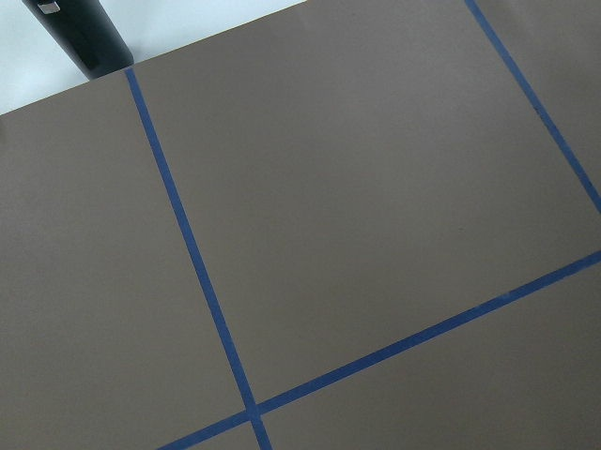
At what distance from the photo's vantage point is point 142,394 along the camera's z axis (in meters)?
0.409

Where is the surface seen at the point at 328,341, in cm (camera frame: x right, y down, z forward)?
(2.6, 10.9, 41.7)

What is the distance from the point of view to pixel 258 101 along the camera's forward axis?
19.15 inches

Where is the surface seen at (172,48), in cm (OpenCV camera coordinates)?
(-18.1, -25.3, 61.4)

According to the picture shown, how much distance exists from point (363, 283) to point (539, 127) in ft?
0.846

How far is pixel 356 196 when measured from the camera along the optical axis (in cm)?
45.5

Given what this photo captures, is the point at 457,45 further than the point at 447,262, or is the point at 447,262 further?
the point at 457,45

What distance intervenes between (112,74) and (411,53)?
0.343 m

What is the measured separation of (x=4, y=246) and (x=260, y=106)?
306 millimetres

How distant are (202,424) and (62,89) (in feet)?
1.538

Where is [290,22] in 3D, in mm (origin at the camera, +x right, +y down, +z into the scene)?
(-12, -242, 513)

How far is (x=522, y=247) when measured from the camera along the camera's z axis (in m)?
0.436

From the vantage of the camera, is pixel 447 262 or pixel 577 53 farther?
pixel 577 53

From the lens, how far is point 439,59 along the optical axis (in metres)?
0.495

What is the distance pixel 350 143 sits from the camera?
1.543 feet

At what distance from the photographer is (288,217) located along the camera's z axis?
451mm

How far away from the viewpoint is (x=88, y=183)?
466 mm

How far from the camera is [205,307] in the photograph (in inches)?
16.89

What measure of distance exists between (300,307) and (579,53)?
42.4 centimetres

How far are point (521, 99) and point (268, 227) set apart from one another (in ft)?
1.021

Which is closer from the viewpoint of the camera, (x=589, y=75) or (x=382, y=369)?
(x=382, y=369)
